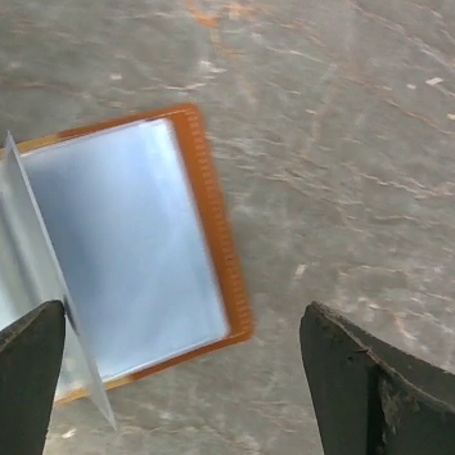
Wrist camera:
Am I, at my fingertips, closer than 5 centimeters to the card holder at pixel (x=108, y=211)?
No.
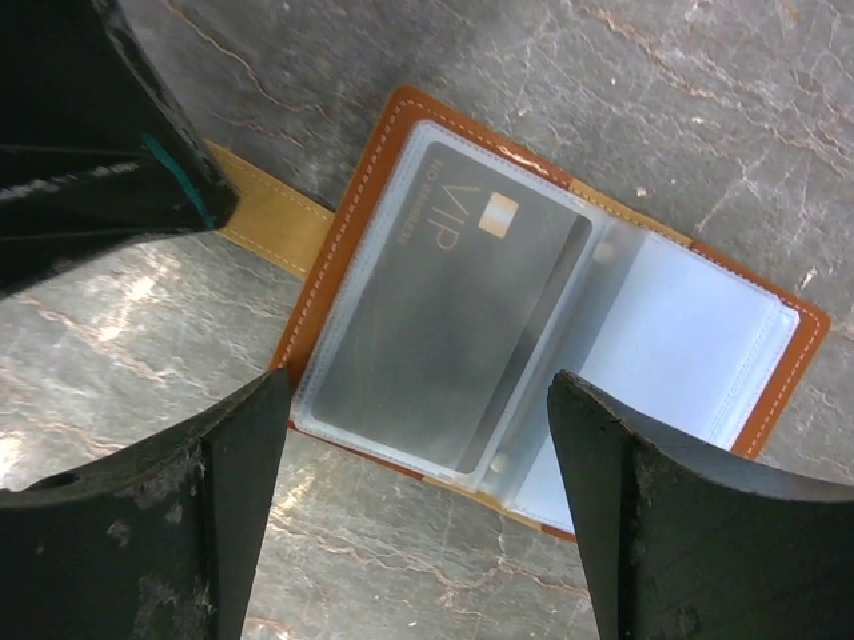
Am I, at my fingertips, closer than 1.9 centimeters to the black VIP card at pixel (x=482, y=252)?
No.
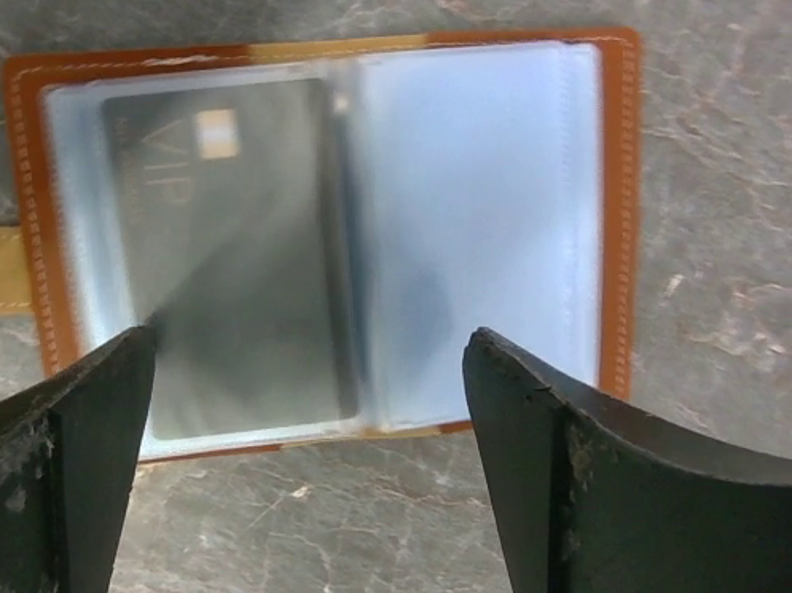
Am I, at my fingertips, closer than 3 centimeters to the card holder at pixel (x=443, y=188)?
No.
